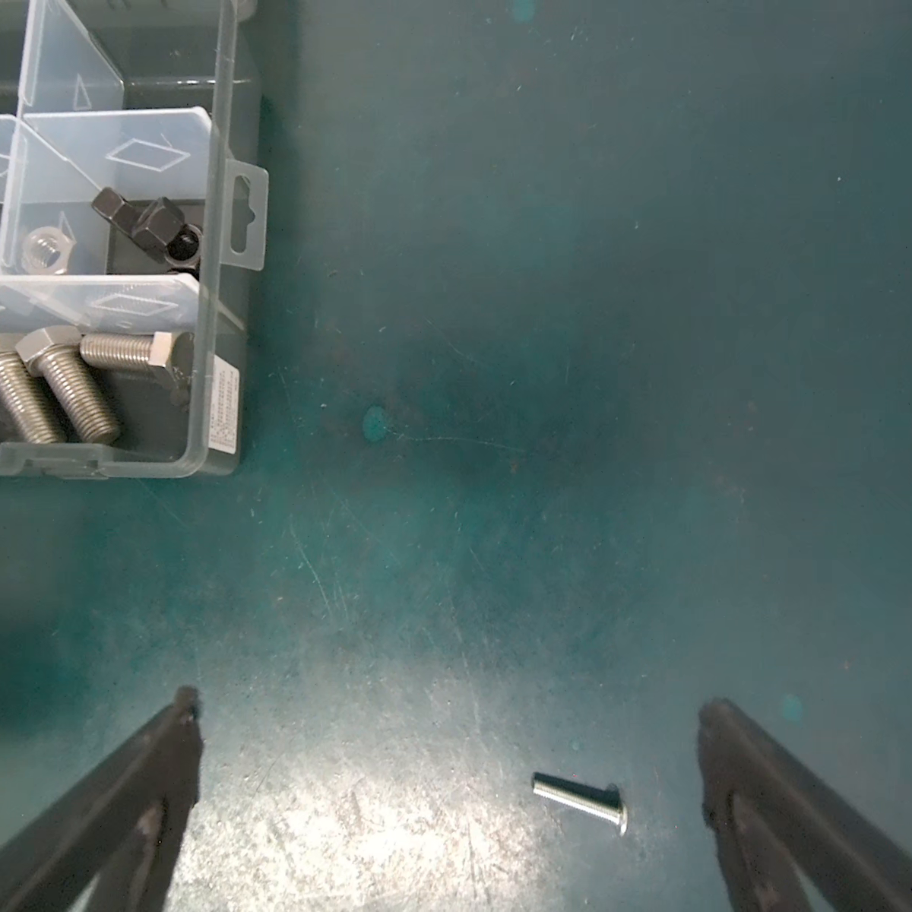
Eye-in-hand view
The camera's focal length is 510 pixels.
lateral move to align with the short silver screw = Right: 58mm
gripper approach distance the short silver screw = 63mm
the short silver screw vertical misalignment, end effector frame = Down: 131mm
